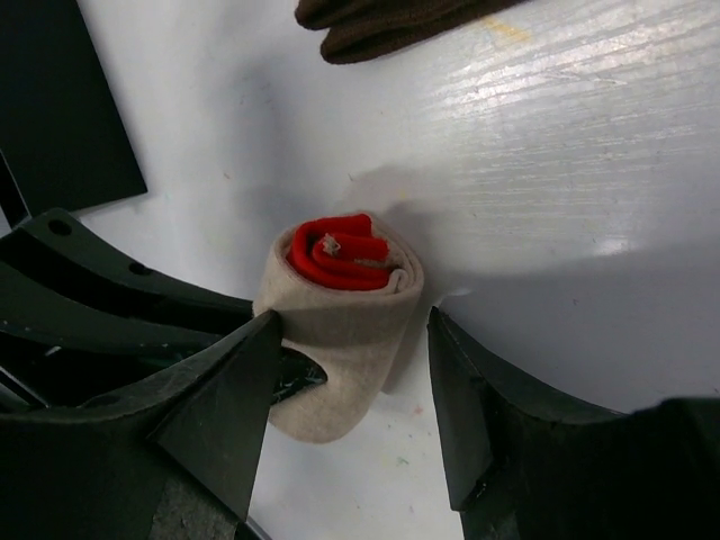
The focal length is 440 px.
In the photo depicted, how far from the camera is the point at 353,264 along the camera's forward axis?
0.131 metres

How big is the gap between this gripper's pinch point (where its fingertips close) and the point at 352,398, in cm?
2.8

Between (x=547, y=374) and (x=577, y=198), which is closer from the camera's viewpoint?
(x=577, y=198)

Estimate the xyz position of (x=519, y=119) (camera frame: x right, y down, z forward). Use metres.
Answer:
(0.036, -0.035, 0.104)

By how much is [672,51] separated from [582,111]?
1.8cm

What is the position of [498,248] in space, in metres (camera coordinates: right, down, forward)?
(0.036, -0.005, 0.122)

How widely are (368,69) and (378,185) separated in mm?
36

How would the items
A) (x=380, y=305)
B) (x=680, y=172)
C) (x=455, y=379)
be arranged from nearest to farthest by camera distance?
(x=680, y=172), (x=455, y=379), (x=380, y=305)

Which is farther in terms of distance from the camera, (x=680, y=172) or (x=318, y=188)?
(x=318, y=188)

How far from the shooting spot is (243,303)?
0.175 metres

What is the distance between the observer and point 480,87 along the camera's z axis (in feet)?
0.356

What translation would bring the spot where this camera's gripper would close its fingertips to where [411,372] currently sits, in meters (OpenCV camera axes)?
(0.022, 0.022, 0.023)

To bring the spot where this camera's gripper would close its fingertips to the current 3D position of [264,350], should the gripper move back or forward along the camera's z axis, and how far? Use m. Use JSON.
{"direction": "back", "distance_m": 0.021}

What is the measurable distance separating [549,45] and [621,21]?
0.014m

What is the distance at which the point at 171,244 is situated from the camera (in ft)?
1.110

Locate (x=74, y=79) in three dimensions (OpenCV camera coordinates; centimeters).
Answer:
(-20.2, -12.9, 30.0)

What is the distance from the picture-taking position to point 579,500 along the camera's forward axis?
5.1 cm

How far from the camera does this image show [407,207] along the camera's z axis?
141 millimetres

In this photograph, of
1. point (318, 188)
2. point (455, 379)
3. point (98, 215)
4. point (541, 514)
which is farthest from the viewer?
point (98, 215)

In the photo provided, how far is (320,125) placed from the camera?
0.159m

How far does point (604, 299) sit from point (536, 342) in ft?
0.082

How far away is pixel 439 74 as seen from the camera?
0.116 meters

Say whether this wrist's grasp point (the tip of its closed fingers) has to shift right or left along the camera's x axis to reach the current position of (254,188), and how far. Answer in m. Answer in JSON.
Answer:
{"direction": "left", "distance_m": 0.049}

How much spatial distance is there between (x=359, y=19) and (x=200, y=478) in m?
0.111

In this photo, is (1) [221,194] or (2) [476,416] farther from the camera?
(1) [221,194]

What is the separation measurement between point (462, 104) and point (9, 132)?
30.4 cm

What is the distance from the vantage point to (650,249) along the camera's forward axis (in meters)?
0.093
